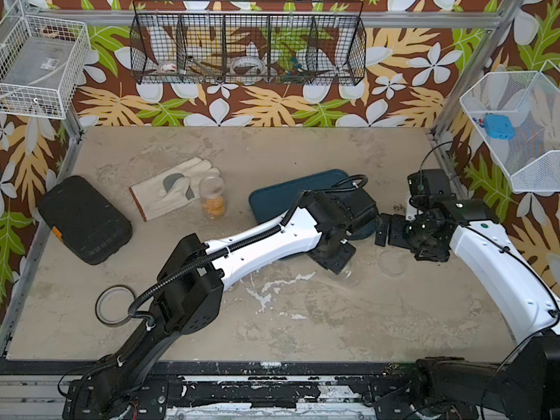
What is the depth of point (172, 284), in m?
0.55
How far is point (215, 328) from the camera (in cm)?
84.0
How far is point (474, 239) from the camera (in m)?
0.54
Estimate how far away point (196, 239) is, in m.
0.54
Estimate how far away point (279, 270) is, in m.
0.94
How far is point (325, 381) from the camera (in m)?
0.79
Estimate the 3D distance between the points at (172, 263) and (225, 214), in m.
0.49
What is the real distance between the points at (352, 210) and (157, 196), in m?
0.59
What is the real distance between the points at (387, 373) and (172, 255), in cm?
58.3
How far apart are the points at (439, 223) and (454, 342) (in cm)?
41.9
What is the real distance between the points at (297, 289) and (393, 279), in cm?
23.7
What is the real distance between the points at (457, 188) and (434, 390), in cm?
68.3
